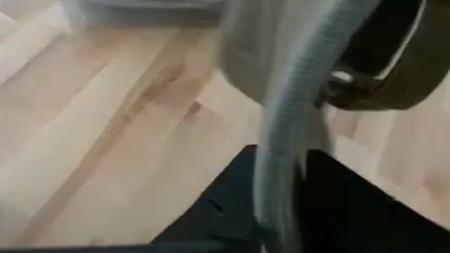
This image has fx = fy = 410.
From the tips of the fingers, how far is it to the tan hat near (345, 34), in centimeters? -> 5.1
